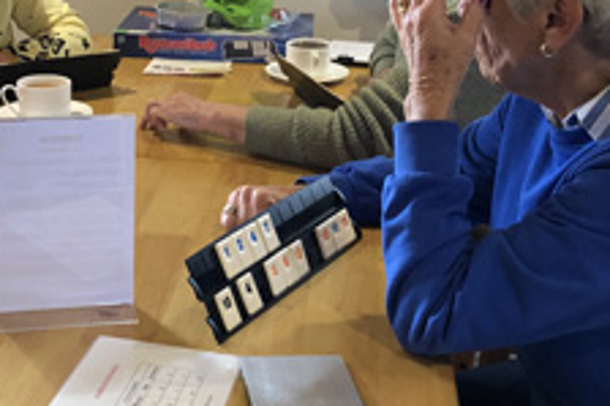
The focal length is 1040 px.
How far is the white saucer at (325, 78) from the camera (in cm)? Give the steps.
Edges: (262, 70), (350, 75)
Actual size ≈ 19.7 cm
Apparent size = √((350 - 262)² + (75 - 70)²) = 88 px
Distance = focal length × actual size / apparent size = 1040 × 19.7 / 88 = 232.8 cm
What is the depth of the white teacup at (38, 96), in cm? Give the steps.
Edges: (0, 96), (72, 96)
Actual size ≈ 11.8 cm
Apparent size = 72 - 0 = 72 px
Distance = focal length × actual size / apparent size = 1040 × 11.8 / 72 = 170.4 cm
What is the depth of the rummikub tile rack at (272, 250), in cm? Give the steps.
Edges: (200, 303), (343, 201)
Actual size ≈ 20.7 cm
Apparent size = √((343 - 200)² + (303 - 201)²) = 176 px
Distance = focal length × actual size / apparent size = 1040 × 20.7 / 176 = 122.3 cm
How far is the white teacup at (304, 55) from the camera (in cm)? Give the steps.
Edges: (283, 57), (330, 57)
Actual size ≈ 10.3 cm
Apparent size = 330 - 283 = 47 px
Distance = focal length × actual size / apparent size = 1040 × 10.3 / 47 = 227.9 cm
